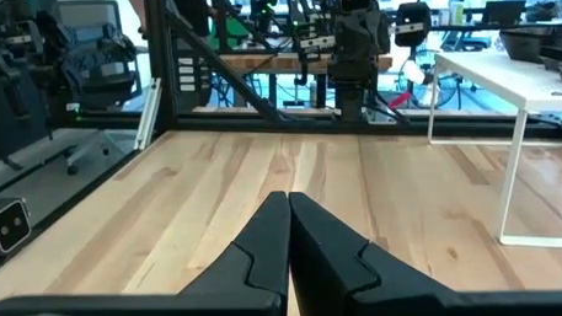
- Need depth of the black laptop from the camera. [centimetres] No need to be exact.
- 410 cm
